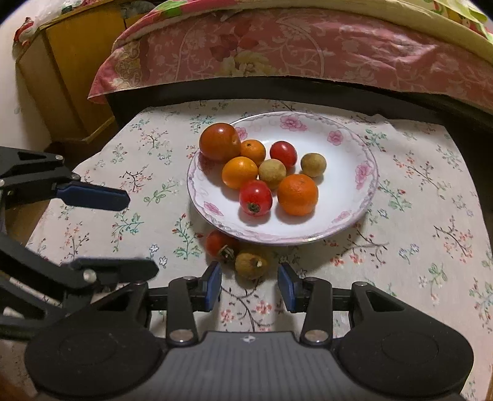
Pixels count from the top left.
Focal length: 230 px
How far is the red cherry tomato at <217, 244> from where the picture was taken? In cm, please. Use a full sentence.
The estimated depth of the red cherry tomato at <217, 244> from the camera is 17.7cm.
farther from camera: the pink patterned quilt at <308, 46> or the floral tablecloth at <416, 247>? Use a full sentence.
For the pink patterned quilt at <308, 46> versus the floral tablecloth at <416, 247>, the deeper object is the pink patterned quilt.
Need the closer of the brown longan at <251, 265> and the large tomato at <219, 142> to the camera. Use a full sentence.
In the depth comparison of the brown longan at <251, 265> and the large tomato at <219, 142>, the closer one is the brown longan.
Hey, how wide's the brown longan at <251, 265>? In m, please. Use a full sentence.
From the image, the width of the brown longan at <251, 265> is estimated at 0.025m.
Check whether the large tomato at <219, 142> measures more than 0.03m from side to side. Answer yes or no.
Yes
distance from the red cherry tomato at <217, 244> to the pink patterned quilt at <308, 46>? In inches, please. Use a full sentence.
The Euclidean distance from the red cherry tomato at <217, 244> to the pink patterned quilt at <308, 46> measures 11.4in.
